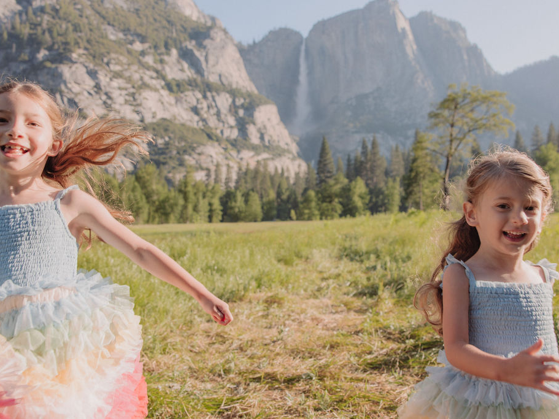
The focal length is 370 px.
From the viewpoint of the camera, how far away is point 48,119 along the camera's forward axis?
2004mm

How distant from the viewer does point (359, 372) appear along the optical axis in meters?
3.20

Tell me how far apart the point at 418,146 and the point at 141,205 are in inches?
1805

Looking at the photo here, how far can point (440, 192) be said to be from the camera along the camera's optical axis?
103 inches

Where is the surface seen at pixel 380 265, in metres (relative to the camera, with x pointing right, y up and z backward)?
(1.99, -1.10, -7.24)

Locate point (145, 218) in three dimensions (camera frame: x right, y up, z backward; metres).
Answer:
(-22.40, -1.55, -61.04)

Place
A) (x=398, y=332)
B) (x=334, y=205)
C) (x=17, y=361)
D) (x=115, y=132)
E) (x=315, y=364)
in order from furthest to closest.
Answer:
1. (x=334, y=205)
2. (x=398, y=332)
3. (x=315, y=364)
4. (x=115, y=132)
5. (x=17, y=361)

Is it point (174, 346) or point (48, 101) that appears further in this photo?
point (174, 346)

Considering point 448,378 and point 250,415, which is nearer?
point 448,378

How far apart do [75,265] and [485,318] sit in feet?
6.68

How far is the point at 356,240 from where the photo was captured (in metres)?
10.3

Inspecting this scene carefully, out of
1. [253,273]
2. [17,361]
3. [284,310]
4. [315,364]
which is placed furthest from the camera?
[253,273]

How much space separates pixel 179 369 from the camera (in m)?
3.26

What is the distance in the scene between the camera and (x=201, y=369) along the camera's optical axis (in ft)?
10.9

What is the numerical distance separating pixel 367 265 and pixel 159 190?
6520cm

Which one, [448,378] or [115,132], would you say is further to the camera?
[115,132]

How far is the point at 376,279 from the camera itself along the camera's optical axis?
6.04 m

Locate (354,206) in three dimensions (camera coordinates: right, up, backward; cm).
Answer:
(1405, 56, -6913)

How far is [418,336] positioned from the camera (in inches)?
150

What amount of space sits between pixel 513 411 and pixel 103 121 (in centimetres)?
268

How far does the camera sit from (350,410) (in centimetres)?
263

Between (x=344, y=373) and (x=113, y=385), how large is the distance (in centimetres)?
213

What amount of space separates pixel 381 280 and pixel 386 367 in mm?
2884
